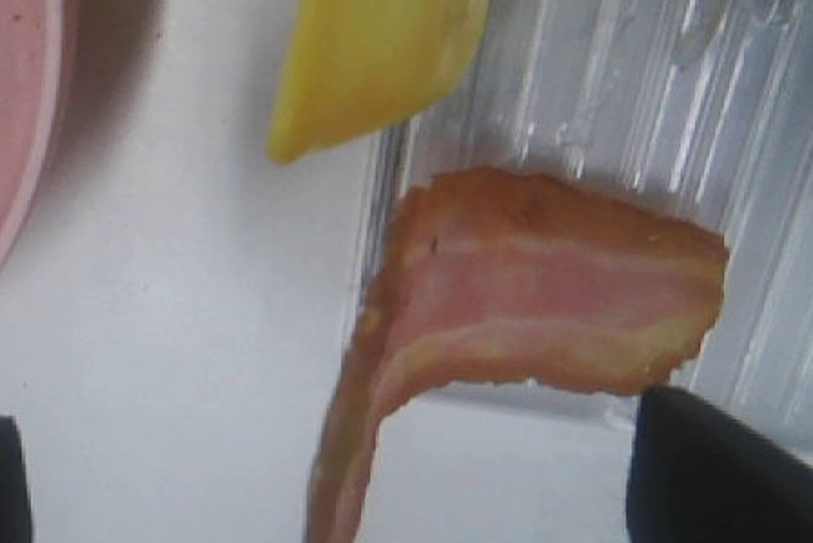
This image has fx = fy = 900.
1. Which way is the slice at column 516, row 278, left or right of the gripper jaws? Use a full sentence.
To grasp the slice at column 516, row 278, the jaws have to slide right.
2. What forward advance puts the fingertips level with the slice at column 516, row 278? Use a full sentence.
In the pointing direction, the distance still to close between the jaws and the slice at column 516, row 278 is 6.2 cm.
